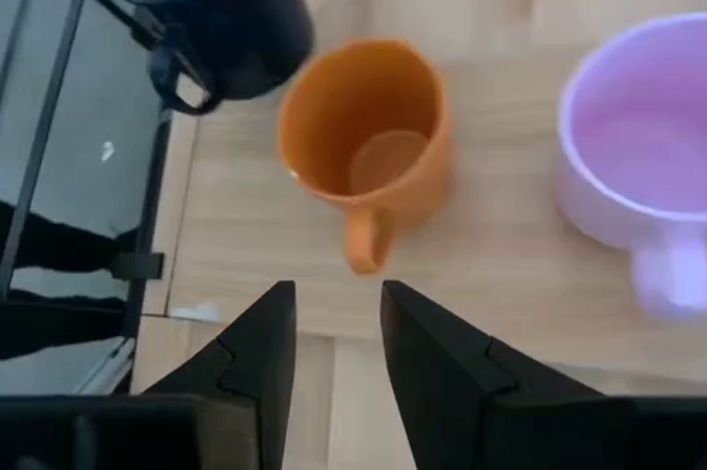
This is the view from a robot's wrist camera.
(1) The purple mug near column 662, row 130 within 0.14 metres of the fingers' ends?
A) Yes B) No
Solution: B
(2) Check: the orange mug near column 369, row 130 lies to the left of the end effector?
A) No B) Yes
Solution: A
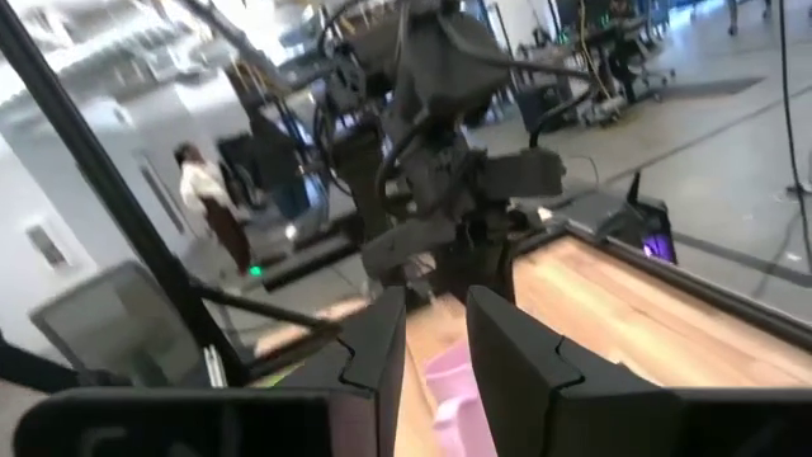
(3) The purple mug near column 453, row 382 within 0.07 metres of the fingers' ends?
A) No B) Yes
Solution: A
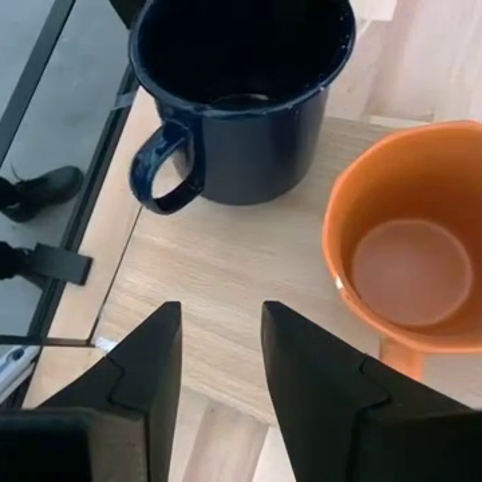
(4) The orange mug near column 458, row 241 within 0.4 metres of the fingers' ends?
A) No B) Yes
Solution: B
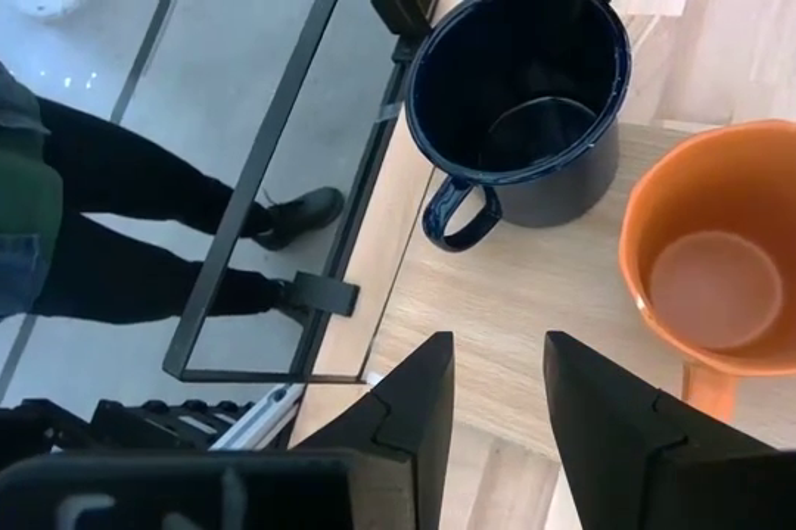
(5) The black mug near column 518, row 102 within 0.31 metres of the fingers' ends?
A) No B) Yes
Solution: B
